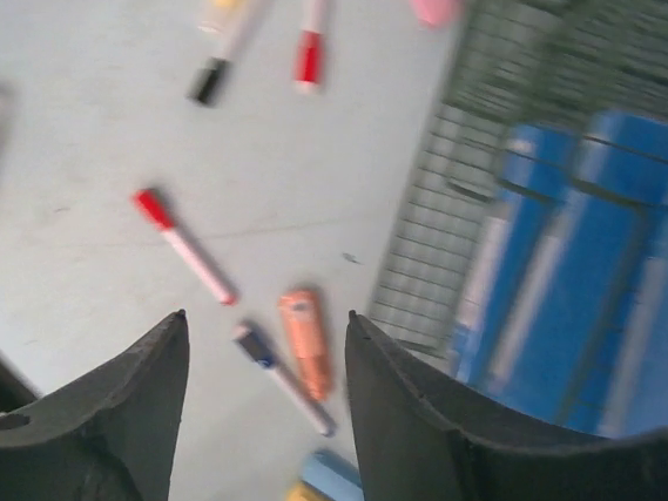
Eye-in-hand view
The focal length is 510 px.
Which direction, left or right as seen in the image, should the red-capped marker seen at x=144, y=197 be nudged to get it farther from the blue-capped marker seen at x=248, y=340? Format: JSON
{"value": "left"}
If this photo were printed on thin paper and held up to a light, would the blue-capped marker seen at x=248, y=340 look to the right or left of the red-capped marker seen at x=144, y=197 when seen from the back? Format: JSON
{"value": "left"}
